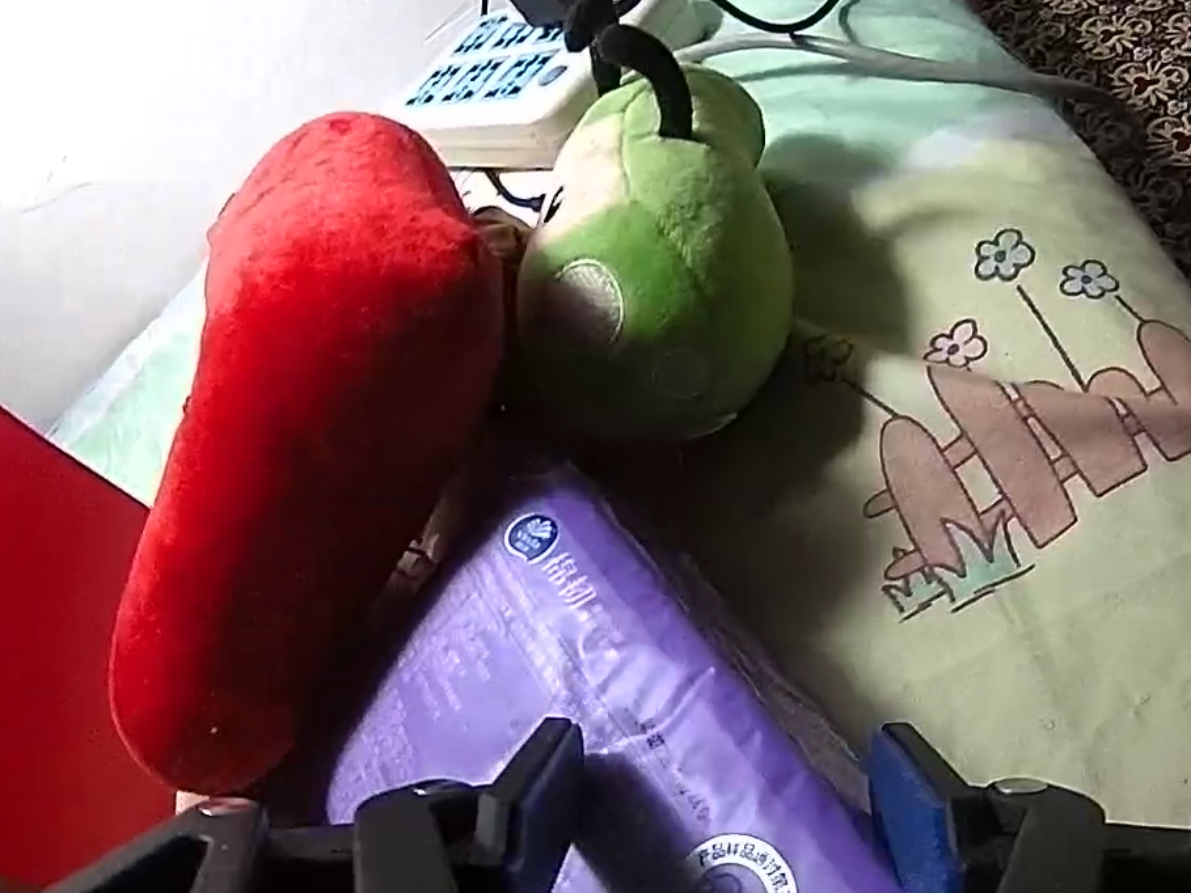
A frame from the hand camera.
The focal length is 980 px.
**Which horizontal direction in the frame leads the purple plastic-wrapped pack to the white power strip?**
left

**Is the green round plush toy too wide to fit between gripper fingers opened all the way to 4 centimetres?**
yep

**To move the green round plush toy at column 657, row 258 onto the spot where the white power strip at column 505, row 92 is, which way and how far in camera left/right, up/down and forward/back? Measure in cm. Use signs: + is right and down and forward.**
-7.9, -11.9, 15.8

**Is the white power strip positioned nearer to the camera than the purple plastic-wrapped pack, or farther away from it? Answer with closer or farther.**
farther

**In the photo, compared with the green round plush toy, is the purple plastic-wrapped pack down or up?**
down

